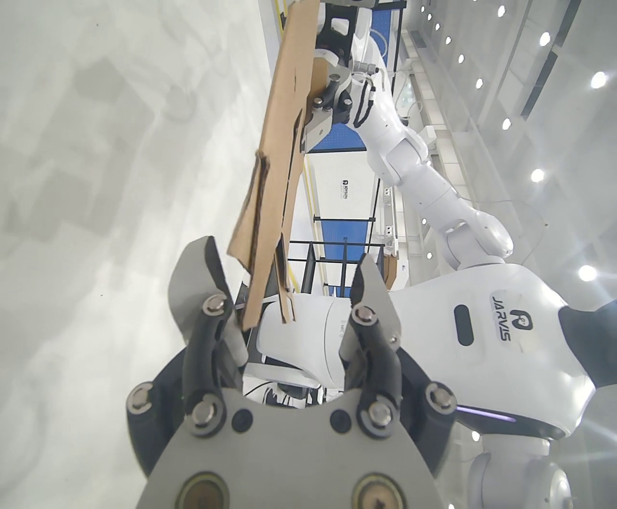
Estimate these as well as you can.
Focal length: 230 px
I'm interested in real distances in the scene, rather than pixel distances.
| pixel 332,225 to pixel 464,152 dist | 3.73 m |
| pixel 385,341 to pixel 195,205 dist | 0.29 m |
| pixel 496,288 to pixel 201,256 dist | 0.47 m |
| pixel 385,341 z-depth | 0.08 m |
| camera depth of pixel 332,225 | 3.96 m |
